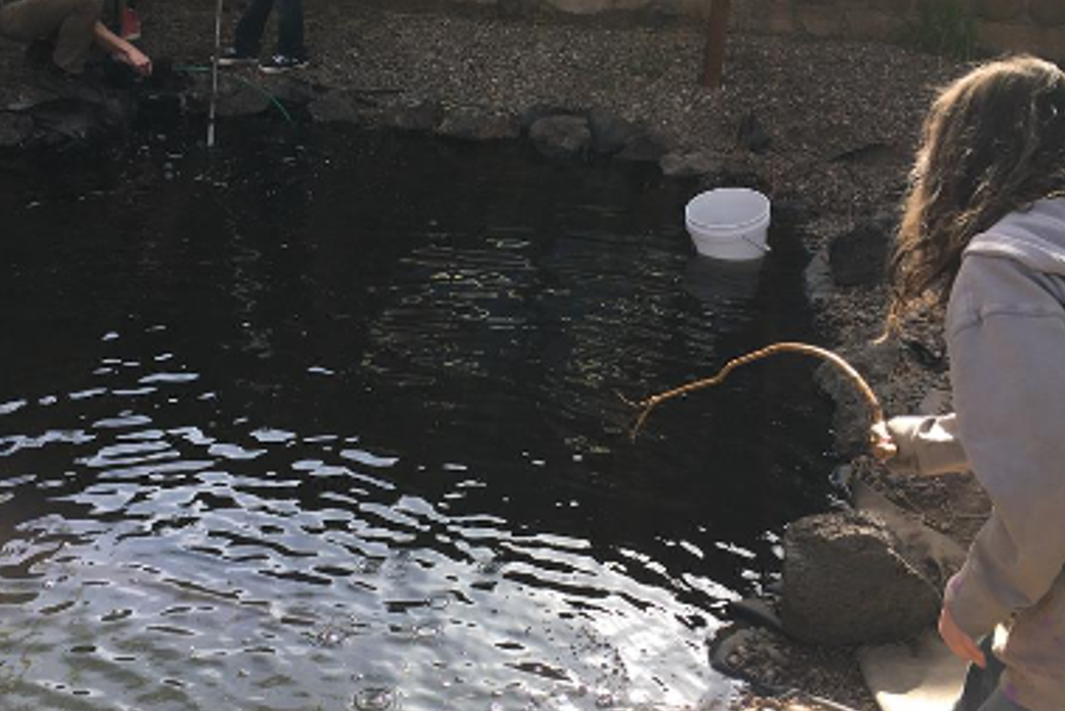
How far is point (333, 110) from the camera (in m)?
9.930
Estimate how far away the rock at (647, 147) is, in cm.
943.8
